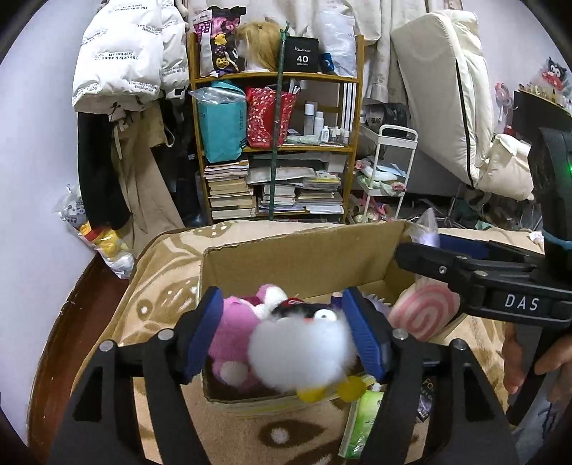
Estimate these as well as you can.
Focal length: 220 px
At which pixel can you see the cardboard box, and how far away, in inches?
column 293, row 261, 9.3 in

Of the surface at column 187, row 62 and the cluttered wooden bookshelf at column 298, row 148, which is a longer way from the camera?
The cluttered wooden bookshelf at column 298, row 148, it's more distant.

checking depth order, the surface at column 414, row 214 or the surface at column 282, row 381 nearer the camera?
The closer one is the surface at column 282, row 381.

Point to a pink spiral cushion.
column 423, row 309

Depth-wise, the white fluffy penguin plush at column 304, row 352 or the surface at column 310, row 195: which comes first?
I'd say the white fluffy penguin plush at column 304, row 352.

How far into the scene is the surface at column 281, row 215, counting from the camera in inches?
I'd estimate 42.2 in.

